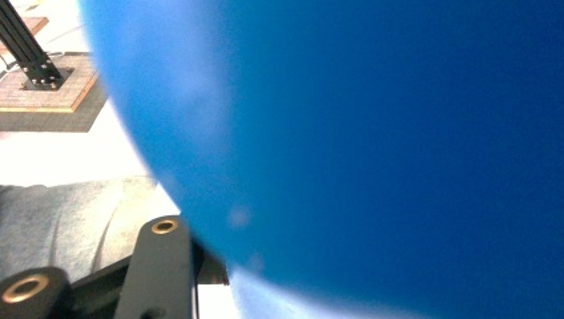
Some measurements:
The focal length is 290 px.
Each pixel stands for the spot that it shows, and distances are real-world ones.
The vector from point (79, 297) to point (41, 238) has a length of 31.3 cm.
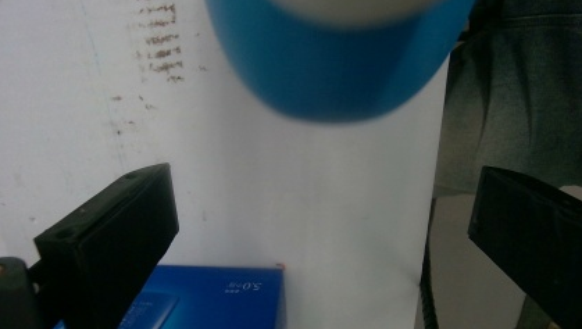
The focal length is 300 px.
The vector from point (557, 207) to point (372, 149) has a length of 20.3 cm.
